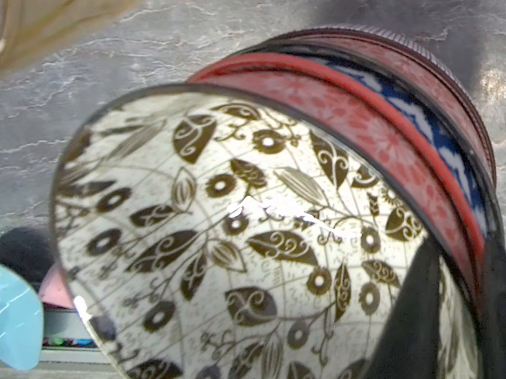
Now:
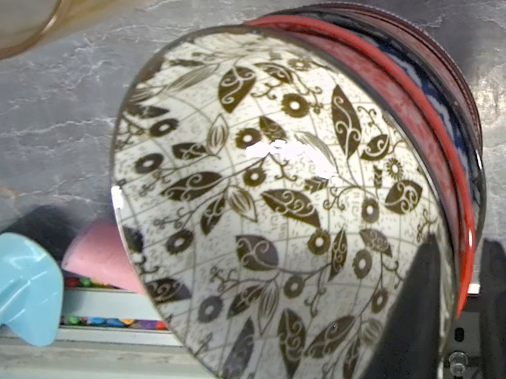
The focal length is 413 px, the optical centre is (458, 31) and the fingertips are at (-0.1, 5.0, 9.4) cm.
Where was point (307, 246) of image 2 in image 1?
[306, 288]
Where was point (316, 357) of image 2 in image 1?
out of view
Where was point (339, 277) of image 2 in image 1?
[346, 316]
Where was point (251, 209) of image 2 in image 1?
[238, 260]
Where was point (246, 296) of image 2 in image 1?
[245, 357]
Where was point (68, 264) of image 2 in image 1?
[45, 295]
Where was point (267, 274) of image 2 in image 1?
[266, 327]
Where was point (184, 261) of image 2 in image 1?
[168, 337]
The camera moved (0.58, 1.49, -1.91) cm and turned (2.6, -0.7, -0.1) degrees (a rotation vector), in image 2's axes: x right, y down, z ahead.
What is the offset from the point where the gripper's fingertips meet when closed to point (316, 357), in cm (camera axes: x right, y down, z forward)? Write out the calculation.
Match in image 1: out of view, so can't triangulate
Estimated depth ≈ 13.4 cm
Right of the camera ≈ -4.6 cm
Down from the camera ≈ 10.0 cm
Offset = (right, down, depth) - fingertips = (-4.6, 10.0, 13.4) - (-0.1, 5.0, 9.4) = (-4.5, 5.0, 4.0) cm
Between the fingers? no
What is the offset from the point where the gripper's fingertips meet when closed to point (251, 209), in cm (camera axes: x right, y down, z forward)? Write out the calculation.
Match in image 1: (238, 260)
Lens distortion: small
With the camera's turn undone = (238, 260) rotated by (-2.6, 0.7, 0.1) degrees = (238, 283)
Disparity in y = 283 - 209 = 74 px
Pixels from centre = 283 - 31 = 252 px
Depth = (focal length × move down - pixels from centre × move ahead) / disparity = (413 × 1.49 - 252 × (-1.91)) / 74 = (615.37 - (-481.32)) / 74 = 1096.69 / 74 = 14.8 cm
Right of the camera ≈ -7.4 cm
Down from the camera ≈ 6.1 cm
Offset = (right, down, depth) - fingertips = (-7.4, 6.1, 14.8) - (-0.1, 5.0, 9.4) = (-7.3, 1.1, 5.4) cm
Between the fingers? no
